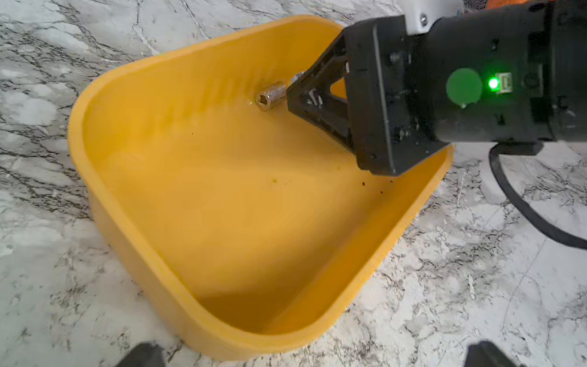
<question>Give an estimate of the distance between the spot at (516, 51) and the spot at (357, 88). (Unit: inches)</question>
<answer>They're about 2.7 inches apart.</answer>
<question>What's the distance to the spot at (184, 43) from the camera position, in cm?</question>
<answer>It's roughly 31.4 centimetres from the lens.</answer>
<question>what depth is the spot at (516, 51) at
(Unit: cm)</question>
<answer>14.9 centimetres, roughly.</answer>
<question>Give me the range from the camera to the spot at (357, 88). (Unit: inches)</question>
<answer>The depth is 7.2 inches.</answer>
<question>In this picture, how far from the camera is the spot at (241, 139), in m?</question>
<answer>It's roughly 0.284 metres from the lens.</answer>
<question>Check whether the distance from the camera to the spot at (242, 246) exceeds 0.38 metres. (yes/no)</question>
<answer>no</answer>
